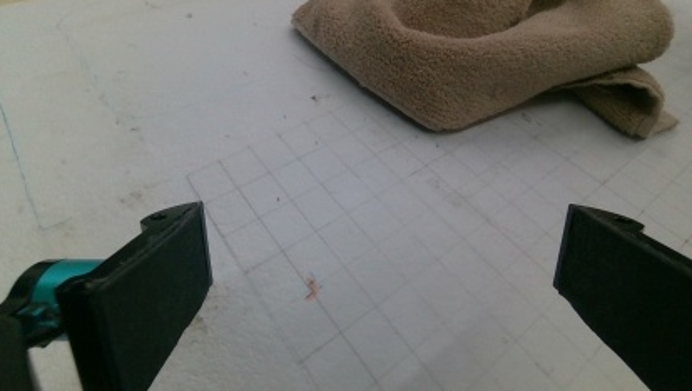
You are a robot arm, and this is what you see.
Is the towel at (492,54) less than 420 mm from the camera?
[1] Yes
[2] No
1
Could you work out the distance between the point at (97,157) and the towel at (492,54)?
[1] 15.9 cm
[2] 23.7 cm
2
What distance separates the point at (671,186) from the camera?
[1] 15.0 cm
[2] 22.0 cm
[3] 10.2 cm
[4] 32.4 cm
2
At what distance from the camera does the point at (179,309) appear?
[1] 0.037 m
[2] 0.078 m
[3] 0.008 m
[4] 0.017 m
2
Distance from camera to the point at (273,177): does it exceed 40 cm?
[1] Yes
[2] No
2
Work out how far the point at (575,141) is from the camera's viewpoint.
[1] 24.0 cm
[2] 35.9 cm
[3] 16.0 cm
1
